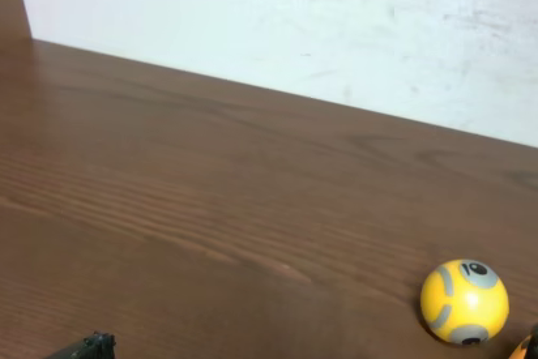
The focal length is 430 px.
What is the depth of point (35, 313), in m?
0.275
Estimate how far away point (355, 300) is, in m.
0.323
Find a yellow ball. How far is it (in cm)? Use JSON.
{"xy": [462, 291], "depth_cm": 27.3}
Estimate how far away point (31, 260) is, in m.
0.311
